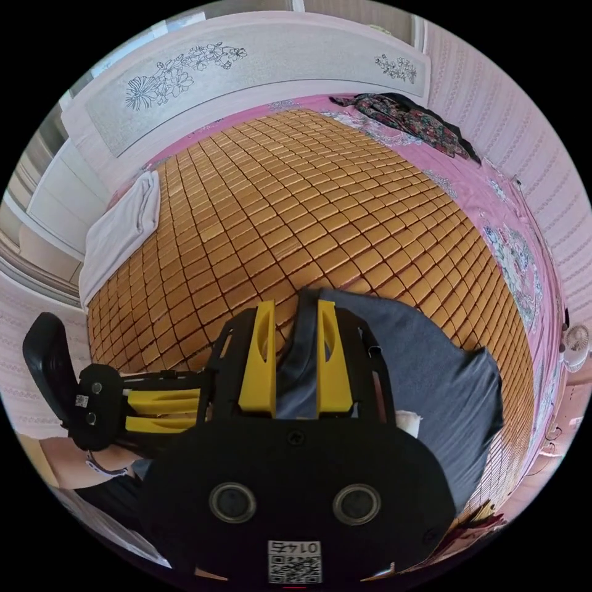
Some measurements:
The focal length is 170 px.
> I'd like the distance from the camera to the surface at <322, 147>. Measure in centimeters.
26.0 cm
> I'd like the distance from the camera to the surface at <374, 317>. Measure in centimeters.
15.6 cm
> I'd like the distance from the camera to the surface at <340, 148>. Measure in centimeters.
25.6 cm
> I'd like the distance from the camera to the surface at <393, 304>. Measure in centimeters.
16.8 cm
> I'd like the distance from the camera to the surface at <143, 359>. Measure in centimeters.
16.6 cm
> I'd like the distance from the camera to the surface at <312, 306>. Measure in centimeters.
16.4 cm
